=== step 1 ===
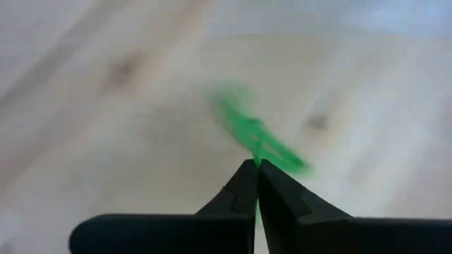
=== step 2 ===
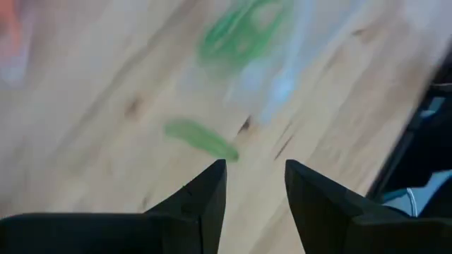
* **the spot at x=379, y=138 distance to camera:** 11.5 in.
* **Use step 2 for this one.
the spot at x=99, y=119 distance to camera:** 8.4 in.
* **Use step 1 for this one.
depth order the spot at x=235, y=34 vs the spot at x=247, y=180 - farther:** The spot at x=235, y=34.
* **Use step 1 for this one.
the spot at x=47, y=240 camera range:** 4.3 in.
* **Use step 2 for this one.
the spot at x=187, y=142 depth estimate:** 9.2 in.
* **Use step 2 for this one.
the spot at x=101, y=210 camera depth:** 8.4 in.
